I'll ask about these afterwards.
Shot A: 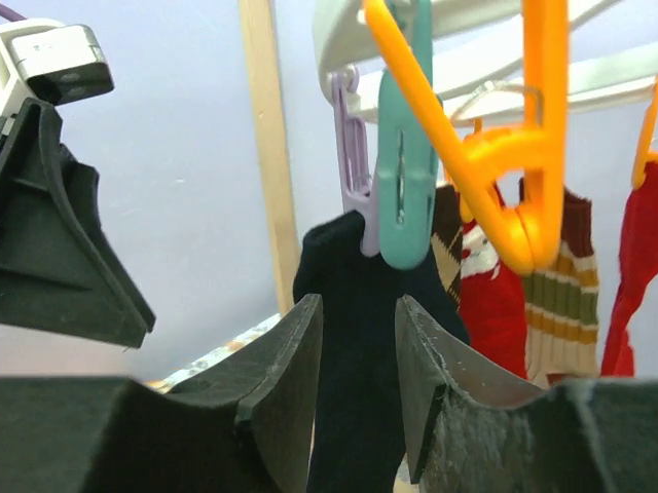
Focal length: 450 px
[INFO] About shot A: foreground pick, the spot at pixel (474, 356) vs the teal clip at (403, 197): The spot at pixel (474, 356).
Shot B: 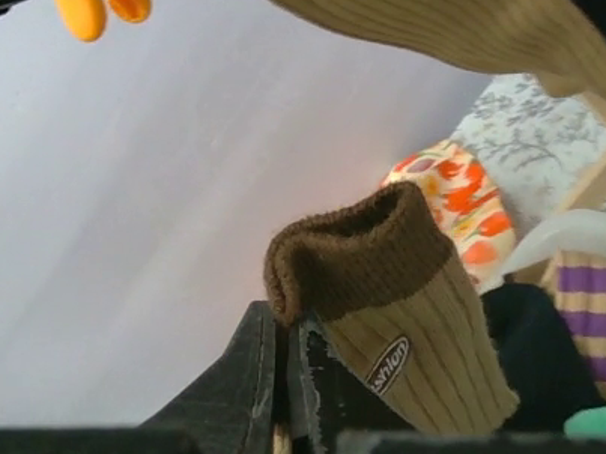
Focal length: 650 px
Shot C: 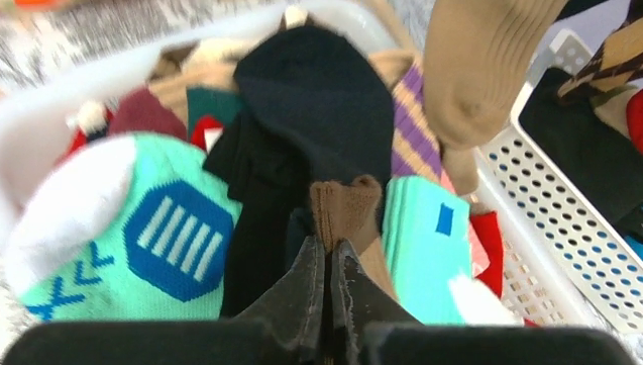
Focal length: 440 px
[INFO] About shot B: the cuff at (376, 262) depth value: 145 millimeters.
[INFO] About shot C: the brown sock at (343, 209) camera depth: 144 millimeters.
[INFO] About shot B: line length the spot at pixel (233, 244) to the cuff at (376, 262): 654 millimeters.
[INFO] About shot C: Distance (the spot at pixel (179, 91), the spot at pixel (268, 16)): 81 millimeters.
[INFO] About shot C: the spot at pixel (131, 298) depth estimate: 179 millimeters.
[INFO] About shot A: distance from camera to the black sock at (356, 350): 221 millimeters.
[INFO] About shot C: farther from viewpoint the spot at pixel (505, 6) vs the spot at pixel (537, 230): The spot at pixel (537, 230).
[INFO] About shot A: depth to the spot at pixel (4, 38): 237 millimeters.
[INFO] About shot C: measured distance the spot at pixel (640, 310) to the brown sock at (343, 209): 439 millimeters.
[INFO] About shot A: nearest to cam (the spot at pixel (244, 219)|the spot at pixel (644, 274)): The spot at pixel (644, 274).
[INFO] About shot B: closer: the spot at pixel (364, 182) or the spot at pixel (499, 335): The spot at pixel (499, 335).
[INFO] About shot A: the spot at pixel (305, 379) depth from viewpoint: 105 millimeters.
